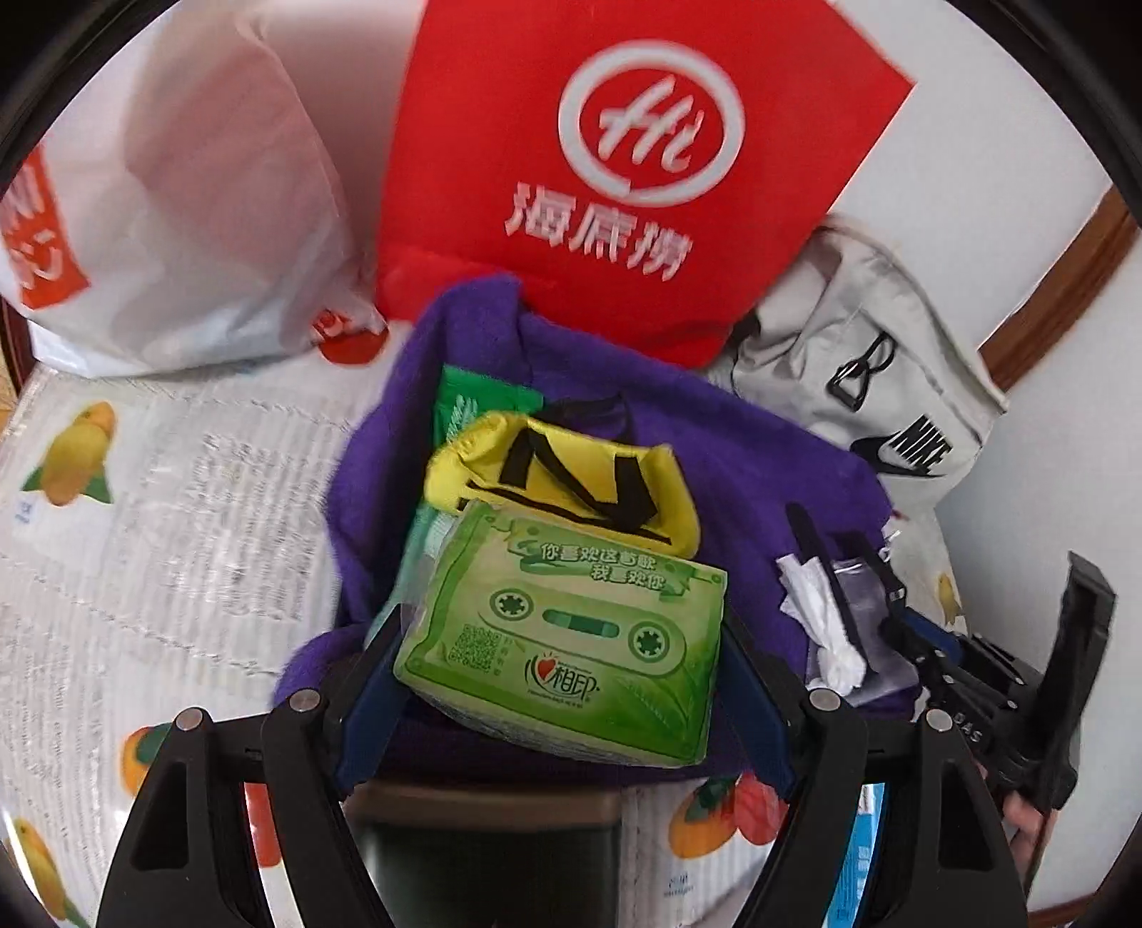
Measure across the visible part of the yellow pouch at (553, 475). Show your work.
Actual size: about 10.2 cm
Endpoints: (436, 453), (692, 503)
Size in the image = sqrt((692 - 436)^2 + (503 - 453)^2) = 261 px
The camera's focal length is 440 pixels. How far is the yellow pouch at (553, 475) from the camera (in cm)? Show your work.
Depth = focal length * actual size / size in the image = 440 * 10.2 / 261 = 17.2 cm
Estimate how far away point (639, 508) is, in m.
0.173
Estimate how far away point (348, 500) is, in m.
0.144
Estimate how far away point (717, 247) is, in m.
0.200
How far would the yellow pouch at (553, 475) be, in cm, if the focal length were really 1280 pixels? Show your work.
Depth = focal length * actual size / size in the image = 1280 * 10.2 / 261 = 50.0 cm
